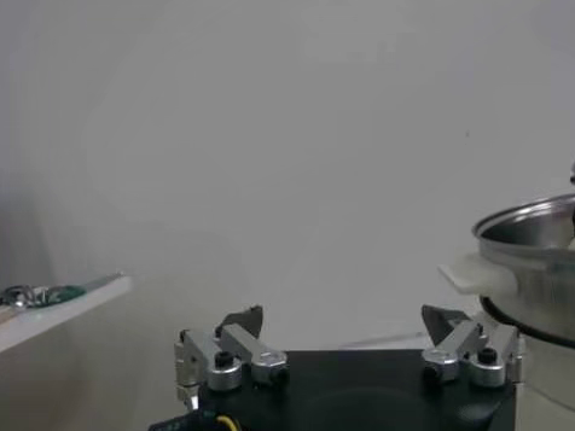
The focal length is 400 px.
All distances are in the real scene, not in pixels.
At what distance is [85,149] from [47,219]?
166 millimetres

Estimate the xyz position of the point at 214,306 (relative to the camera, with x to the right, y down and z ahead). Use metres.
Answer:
(-0.136, 0.171, 0.764)

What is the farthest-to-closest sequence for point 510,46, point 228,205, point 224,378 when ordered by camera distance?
point 228,205
point 510,46
point 224,378

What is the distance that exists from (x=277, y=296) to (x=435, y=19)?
539 millimetres

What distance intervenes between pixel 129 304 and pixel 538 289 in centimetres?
73.3

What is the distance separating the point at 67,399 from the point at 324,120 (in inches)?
30.75

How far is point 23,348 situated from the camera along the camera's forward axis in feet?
2.868

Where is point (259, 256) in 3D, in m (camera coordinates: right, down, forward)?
(-0.050, 0.075, 0.732)

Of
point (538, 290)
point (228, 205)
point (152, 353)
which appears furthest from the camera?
point (152, 353)

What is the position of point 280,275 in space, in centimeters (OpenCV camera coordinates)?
(-1.1, 11.0, 72.7)

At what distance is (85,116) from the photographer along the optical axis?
0.781m

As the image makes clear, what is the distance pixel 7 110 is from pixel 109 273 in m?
0.375

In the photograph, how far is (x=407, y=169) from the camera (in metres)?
0.655

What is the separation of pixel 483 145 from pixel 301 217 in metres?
0.328

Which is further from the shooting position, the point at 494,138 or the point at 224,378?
the point at 494,138

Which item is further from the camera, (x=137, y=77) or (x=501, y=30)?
(x=137, y=77)

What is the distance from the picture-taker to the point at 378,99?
25.69 inches

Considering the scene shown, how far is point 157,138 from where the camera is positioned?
75.2 cm

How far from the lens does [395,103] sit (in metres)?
0.647

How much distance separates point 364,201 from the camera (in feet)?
2.223

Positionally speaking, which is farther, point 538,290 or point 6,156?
point 6,156

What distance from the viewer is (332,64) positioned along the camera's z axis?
66.3 centimetres

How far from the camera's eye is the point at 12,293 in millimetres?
571
